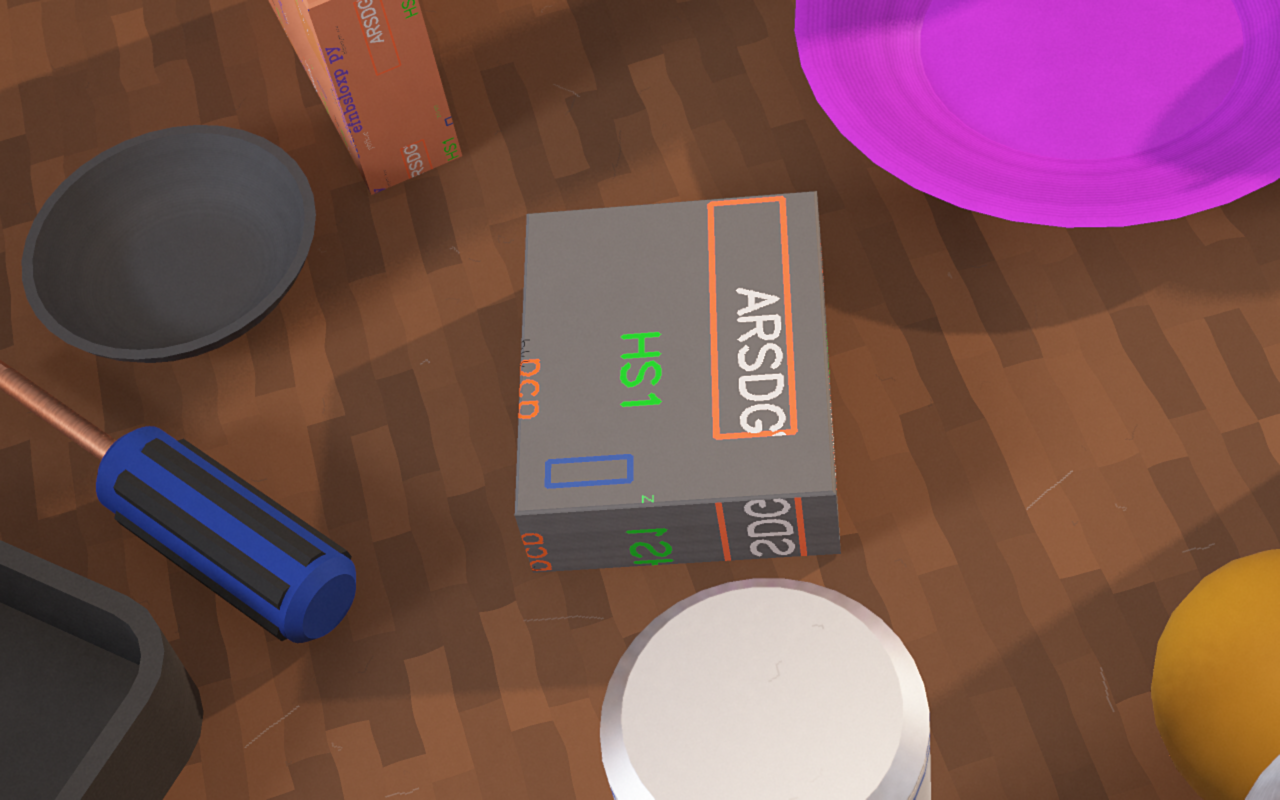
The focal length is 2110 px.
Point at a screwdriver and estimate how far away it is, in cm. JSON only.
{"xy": [209, 522], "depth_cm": 50.3}
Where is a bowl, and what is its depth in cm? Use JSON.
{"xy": [169, 244], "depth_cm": 58.2}
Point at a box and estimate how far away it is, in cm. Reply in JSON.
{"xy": [675, 385], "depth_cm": 50.5}
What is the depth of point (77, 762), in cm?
49.4
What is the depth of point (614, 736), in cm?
33.8
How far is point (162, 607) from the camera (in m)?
0.520
